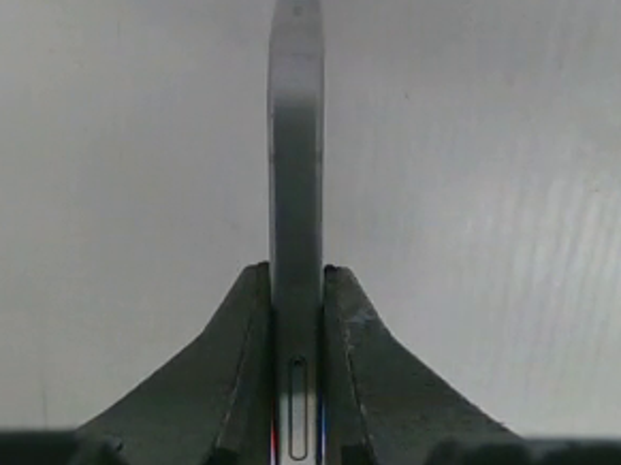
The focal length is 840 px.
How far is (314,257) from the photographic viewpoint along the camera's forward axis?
0.366 feet

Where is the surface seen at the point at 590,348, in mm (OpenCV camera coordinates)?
(72, 30, 218)

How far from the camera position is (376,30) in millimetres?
199

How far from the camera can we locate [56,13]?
0.724 ft

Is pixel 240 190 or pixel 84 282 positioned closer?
pixel 240 190

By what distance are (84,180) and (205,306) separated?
50mm

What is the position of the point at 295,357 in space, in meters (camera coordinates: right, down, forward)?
(-0.002, 0.017, 0.118)

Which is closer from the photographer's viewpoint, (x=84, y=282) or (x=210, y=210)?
(x=210, y=210)

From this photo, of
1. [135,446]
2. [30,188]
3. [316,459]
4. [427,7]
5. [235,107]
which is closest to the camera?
[135,446]

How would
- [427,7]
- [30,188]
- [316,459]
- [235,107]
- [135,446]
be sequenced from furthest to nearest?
[30,188] → [235,107] → [427,7] → [316,459] → [135,446]

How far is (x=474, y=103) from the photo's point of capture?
0.200 metres

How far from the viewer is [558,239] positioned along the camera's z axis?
0.683 ft

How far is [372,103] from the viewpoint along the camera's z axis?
0.678ft

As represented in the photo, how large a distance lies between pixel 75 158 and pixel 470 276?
11.5 centimetres

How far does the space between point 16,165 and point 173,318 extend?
0.065m

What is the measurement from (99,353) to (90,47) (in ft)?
0.320

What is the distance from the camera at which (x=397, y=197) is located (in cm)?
21.5

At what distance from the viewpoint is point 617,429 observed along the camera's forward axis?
0.740 ft

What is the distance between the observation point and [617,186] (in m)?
0.198

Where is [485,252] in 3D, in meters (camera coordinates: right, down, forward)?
(0.045, 0.005, 0.215)

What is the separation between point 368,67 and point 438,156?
0.093 feet

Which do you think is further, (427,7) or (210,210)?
(210,210)

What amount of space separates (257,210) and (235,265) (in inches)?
0.76
